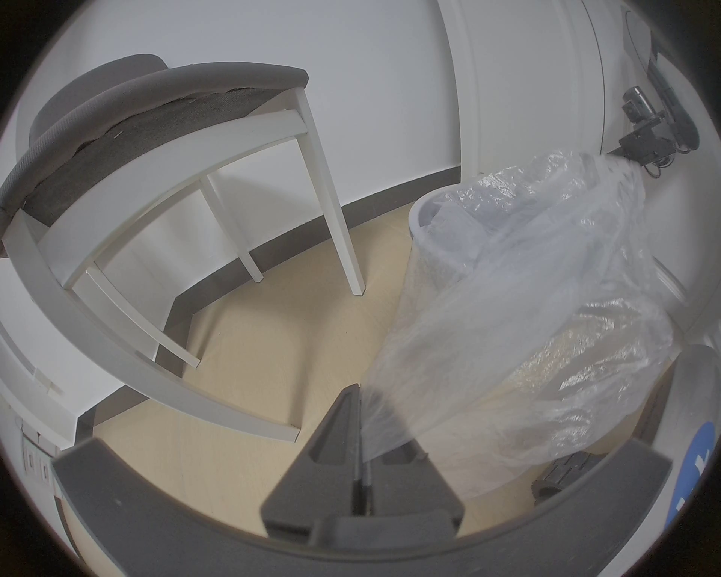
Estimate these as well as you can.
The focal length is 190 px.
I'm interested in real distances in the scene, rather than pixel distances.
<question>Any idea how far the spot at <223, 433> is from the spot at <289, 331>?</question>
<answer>269 mm.</answer>
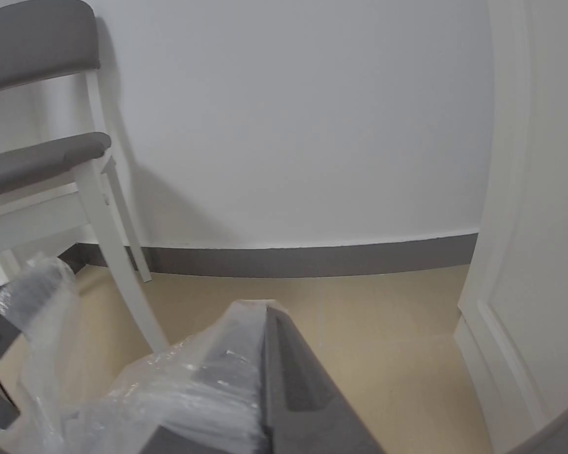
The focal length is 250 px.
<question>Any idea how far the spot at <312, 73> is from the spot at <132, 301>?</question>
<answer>493 mm.</answer>
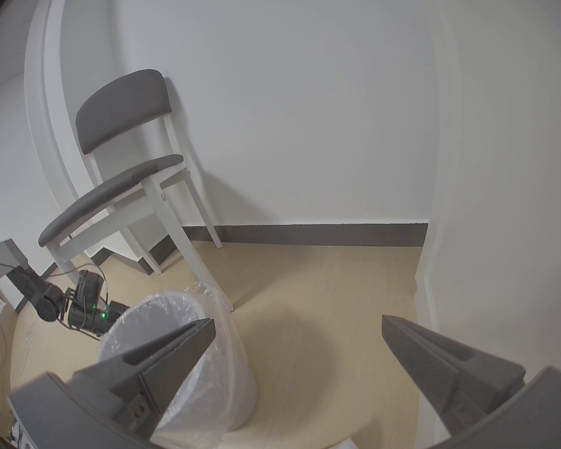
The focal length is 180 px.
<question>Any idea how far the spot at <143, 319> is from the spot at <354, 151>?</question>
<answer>593 mm.</answer>
